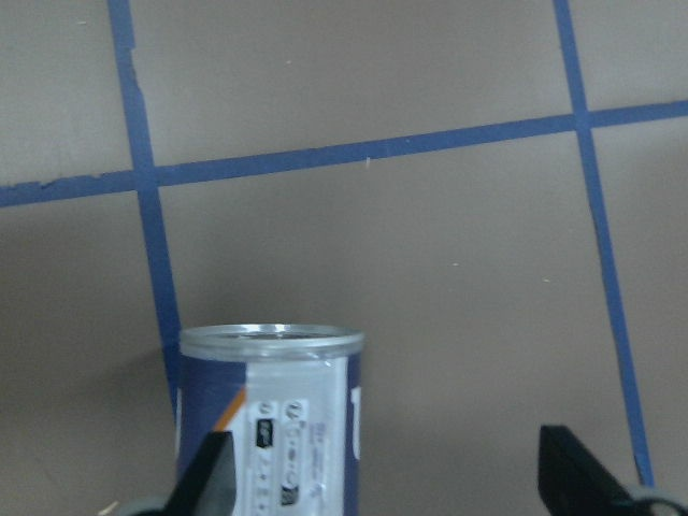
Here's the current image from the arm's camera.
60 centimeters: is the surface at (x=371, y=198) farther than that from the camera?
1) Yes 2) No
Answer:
2)
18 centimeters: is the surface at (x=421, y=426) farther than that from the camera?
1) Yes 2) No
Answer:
1)
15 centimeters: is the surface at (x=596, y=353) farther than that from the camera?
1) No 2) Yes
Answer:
2)
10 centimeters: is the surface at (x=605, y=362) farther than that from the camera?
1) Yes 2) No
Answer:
1)
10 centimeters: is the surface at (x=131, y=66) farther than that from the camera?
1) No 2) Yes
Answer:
2)
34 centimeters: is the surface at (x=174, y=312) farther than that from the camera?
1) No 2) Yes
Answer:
1)
